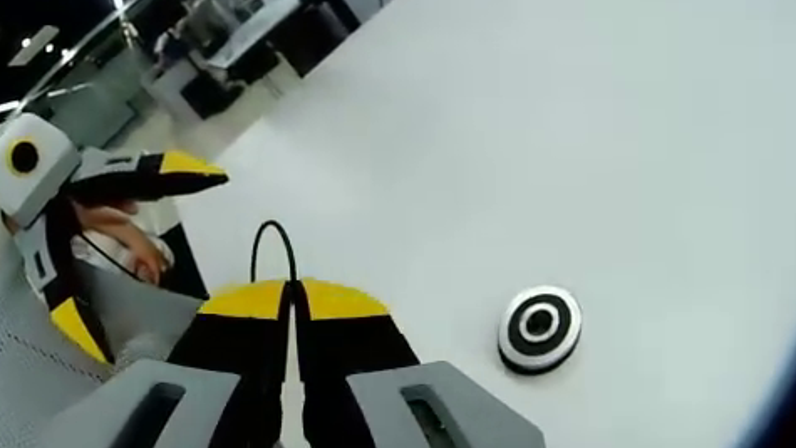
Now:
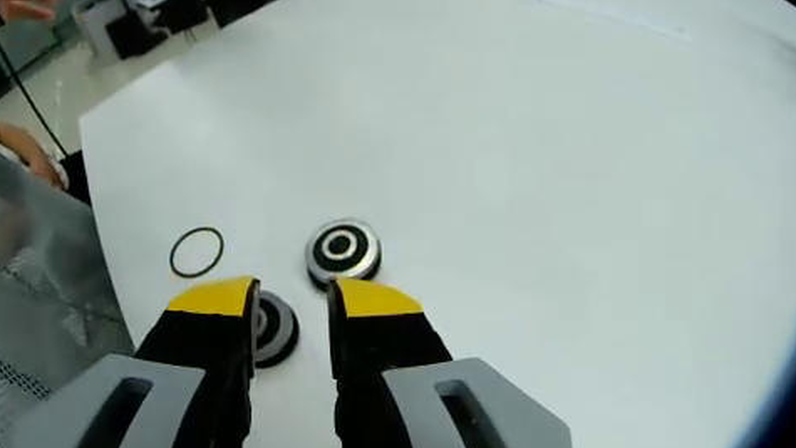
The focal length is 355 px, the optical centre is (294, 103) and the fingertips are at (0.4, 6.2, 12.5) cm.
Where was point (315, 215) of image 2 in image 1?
[493, 284]
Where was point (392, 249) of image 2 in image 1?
[589, 311]
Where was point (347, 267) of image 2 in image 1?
[548, 350]
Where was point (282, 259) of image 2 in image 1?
[470, 341]
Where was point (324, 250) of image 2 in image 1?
[521, 331]
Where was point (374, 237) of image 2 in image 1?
[575, 304]
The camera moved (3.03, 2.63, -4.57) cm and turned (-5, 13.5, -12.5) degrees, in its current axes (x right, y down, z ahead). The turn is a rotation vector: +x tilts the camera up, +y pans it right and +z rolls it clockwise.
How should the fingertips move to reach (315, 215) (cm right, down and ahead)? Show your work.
In image 1: (493, 284)
Lens distortion: too large to triangulate
Depth ≈ 22.9 cm
Right of the camera ≈ 1.4 cm
Down from the camera ≈ 7.5 cm
From the fingertips = (right, down, depth) − fingertips = (1.4, 7.5, 22.9) − (0.4, 6.2, 12.5) = (1.0, 1.3, 10.4) cm
Between the fingers? no
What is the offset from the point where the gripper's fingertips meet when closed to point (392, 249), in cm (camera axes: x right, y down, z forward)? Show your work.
In image 1: (589, 311)
Lens distortion: too large to triangulate
Depth ≈ 19.0 cm
Right of the camera ≈ 5.8 cm
Down from the camera ≈ 8.5 cm
From the fingertips = (right, down, depth) − fingertips = (5.8, 8.5, 19.0) − (0.4, 6.2, 12.5) = (5.4, 2.3, 6.5) cm
Between the fingers? no
